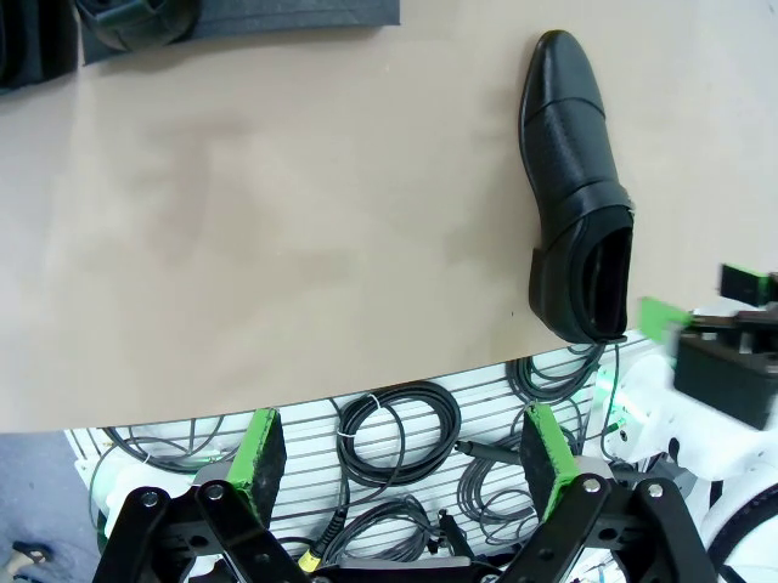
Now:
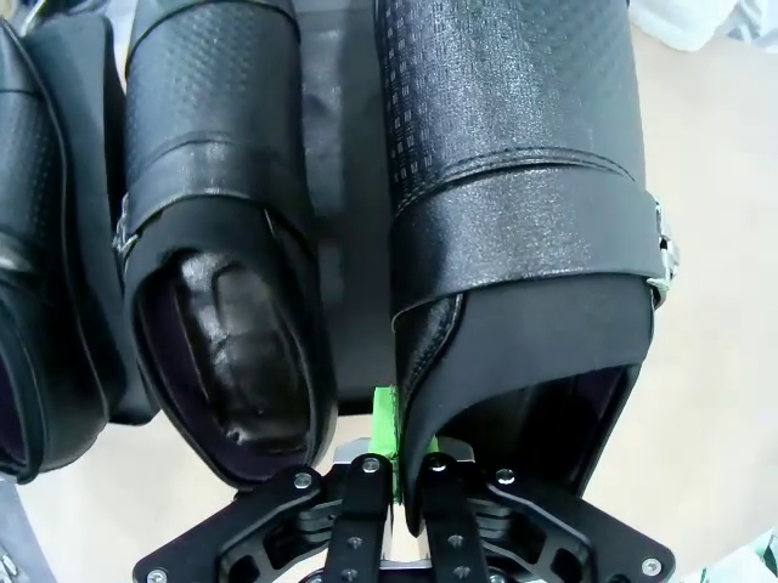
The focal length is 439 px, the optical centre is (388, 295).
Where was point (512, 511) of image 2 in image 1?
on the gripper
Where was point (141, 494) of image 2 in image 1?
[26, 214]
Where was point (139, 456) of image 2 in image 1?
[27, 168]
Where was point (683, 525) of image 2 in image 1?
hidden
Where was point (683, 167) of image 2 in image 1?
out of view
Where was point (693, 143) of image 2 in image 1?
out of view
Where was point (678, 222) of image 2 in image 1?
out of view
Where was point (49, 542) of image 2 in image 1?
out of view
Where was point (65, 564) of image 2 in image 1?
out of view
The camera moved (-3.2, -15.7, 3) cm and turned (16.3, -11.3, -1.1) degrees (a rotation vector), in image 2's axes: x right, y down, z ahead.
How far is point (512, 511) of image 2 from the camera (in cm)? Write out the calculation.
In image 1: it moves with the camera, so can't triangulate
Depth by eye ≈ 9.2 cm
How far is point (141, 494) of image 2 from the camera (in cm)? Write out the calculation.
In image 1: (26, 214)
Lens distortion: too large to triangulate
Depth by eye ≈ 30.6 cm
